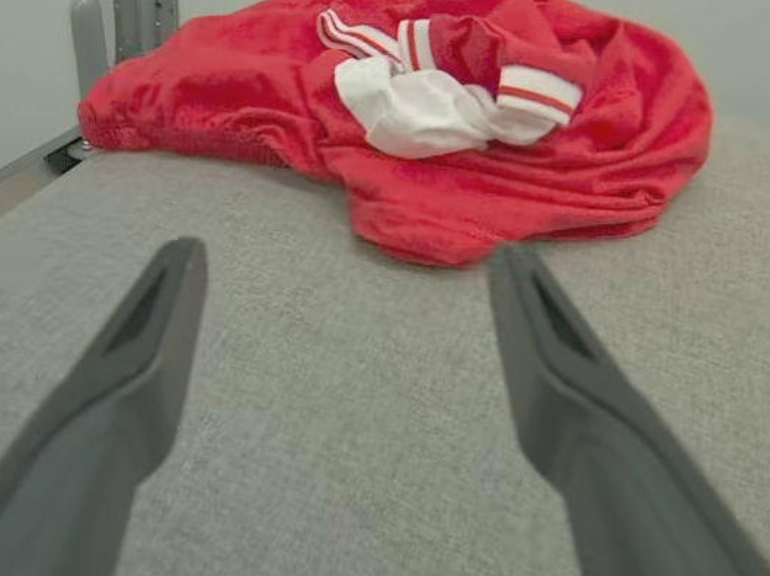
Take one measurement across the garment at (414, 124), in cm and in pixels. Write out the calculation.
True span ~ 31.8 cm
Endpoints: (79, 107), (710, 140)
Span in pixels = sqrt((710 - 79)**2 + (140 - 107)**2) = 632 px
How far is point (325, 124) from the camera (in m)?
0.326
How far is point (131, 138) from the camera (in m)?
0.377
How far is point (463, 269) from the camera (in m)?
0.296
